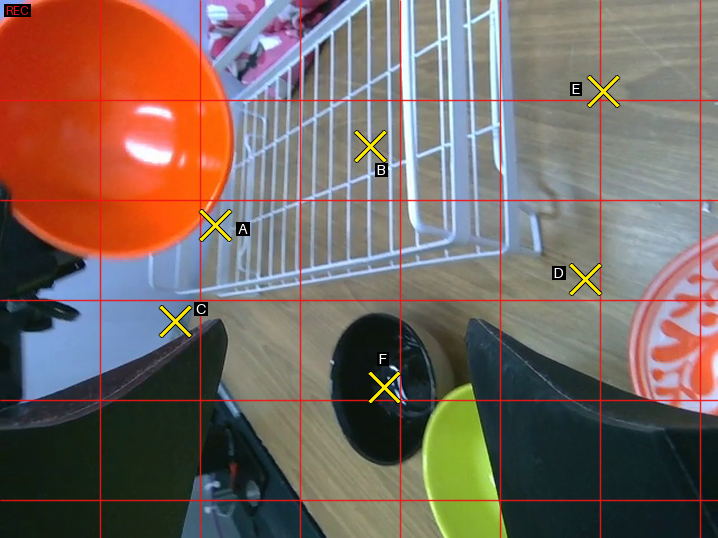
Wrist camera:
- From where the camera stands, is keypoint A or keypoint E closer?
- Keypoint E.
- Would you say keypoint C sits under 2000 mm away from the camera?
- Yes.
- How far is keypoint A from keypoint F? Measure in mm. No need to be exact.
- 478 mm.
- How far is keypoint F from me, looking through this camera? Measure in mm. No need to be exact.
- 376 mm.
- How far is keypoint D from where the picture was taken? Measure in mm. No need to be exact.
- 283 mm.
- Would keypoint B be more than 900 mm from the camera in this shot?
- No.
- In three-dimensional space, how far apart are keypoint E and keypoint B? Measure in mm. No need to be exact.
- 214 mm.
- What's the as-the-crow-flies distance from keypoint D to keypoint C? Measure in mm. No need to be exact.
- 723 mm.
